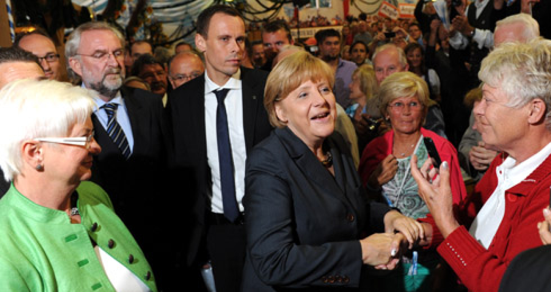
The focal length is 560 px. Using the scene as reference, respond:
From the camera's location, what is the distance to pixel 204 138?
3.20 metres

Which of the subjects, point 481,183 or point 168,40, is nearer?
point 481,183

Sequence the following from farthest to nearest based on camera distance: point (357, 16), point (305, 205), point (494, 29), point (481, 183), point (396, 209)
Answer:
1. point (357, 16)
2. point (494, 29)
3. point (396, 209)
4. point (481, 183)
5. point (305, 205)

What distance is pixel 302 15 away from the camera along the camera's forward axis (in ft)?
49.4

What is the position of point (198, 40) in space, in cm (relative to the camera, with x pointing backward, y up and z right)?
(-360, 67, -50)

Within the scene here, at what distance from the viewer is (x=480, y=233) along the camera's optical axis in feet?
7.25

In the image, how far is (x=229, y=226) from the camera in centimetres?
319

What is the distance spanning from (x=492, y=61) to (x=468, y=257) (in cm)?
72

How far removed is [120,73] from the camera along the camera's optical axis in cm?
319

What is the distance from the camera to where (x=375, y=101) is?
13.5 ft

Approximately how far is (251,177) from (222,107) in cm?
120

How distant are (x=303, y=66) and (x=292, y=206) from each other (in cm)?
61

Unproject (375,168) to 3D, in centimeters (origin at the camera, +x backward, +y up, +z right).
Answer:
(-337, -13, 60)

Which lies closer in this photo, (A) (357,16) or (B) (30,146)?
(B) (30,146)

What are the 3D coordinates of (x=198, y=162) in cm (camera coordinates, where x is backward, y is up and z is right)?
(-319, -10, -44)

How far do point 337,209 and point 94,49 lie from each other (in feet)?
5.95

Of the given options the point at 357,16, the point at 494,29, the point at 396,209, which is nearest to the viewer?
the point at 396,209

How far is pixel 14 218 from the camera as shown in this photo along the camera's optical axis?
5.64 feet

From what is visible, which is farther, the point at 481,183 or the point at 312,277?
the point at 481,183

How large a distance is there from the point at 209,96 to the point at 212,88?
0.18ft

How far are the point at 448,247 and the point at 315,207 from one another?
498 millimetres

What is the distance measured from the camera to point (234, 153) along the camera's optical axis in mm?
3232

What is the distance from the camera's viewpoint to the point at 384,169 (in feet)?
10.8
